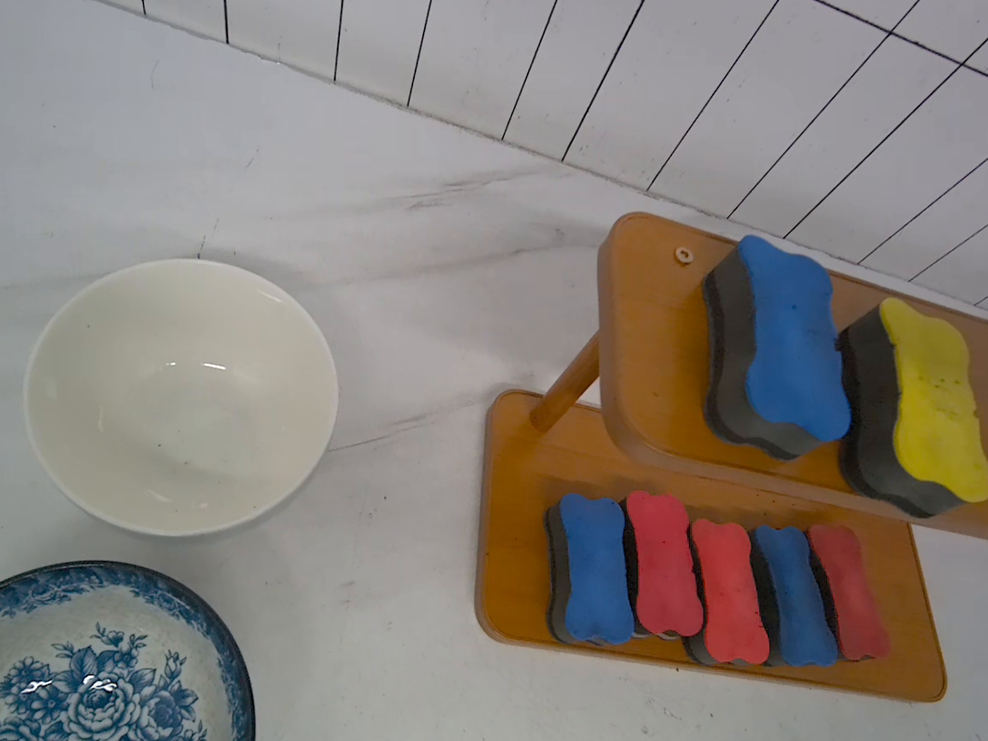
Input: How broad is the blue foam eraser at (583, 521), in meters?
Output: 0.036 m
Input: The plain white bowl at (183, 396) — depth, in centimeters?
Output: 28.8 cm
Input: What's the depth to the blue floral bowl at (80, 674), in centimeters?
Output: 23.1 cm
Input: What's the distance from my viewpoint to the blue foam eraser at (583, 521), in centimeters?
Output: 29.7 cm
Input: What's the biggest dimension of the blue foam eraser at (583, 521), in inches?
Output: 2.6 in
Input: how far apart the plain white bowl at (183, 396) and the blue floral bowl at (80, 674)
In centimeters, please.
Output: 12.5 cm
